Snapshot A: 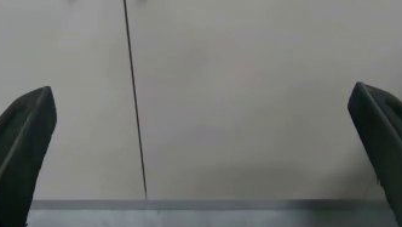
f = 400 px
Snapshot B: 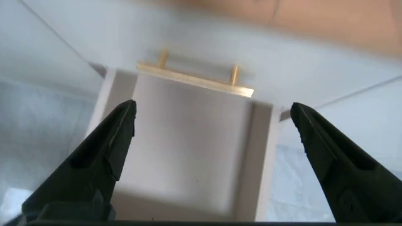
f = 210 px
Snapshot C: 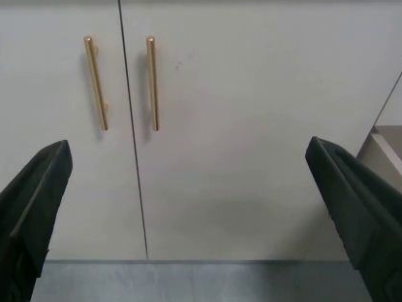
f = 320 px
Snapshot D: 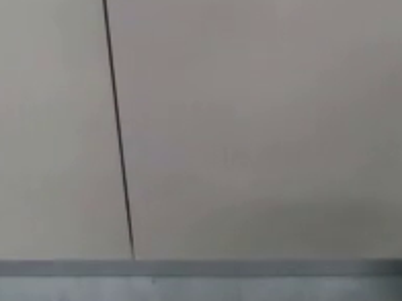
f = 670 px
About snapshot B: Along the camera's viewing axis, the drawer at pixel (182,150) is 21.0 inches out.
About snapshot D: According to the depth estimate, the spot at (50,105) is 22.4 inches from the camera.
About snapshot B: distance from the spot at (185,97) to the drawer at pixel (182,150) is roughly 5.8 inches
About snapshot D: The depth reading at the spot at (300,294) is 33.6 inches.
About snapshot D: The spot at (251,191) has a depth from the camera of 26.2 inches.
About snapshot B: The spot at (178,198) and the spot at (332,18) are 18.5 inches apart.
